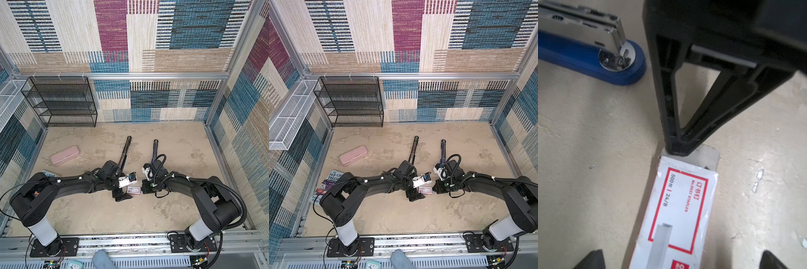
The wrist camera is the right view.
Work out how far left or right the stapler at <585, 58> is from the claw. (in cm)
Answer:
About 7.0 cm to the left, I think.
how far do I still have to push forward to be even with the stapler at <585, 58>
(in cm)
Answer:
I'd say 9.9 cm.
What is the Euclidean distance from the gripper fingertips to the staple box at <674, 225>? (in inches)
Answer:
The staple box at <674, 225> is 0.8 in away.
